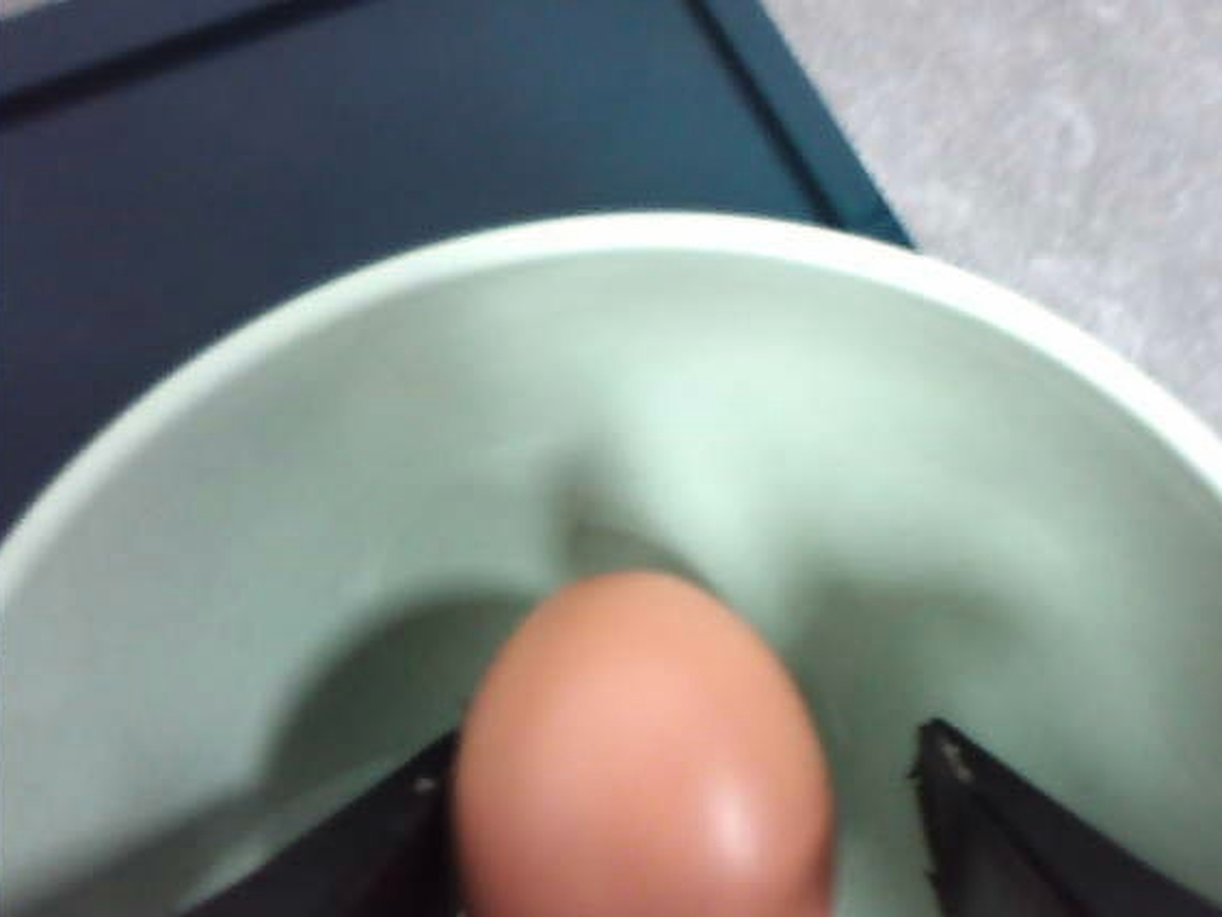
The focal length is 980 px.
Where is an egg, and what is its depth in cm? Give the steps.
Pixel: (645, 805)
Edge pixels: (450, 804), (833, 804)
Apparent size = 833 - 450 = 383 px
Actual size ~ 4.2 cm
Distance from the camera = focal length * actual size / apparent size = 980 * 4.2 / 383 = 10.7 cm
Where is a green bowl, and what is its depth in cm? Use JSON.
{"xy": [976, 528], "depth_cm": 12.5}
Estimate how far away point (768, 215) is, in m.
0.17
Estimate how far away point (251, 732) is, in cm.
11.2
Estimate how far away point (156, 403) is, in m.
0.09
